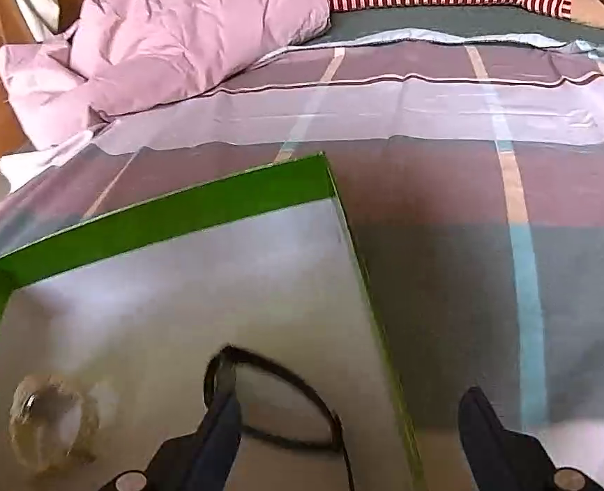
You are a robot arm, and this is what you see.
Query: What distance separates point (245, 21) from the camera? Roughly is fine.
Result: 59 cm
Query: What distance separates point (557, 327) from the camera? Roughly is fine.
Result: 21 cm
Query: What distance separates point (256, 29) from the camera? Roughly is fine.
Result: 60 cm
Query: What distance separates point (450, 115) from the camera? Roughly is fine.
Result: 41 cm
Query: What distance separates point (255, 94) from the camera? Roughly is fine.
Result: 55 cm
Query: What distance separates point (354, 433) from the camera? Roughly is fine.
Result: 20 cm
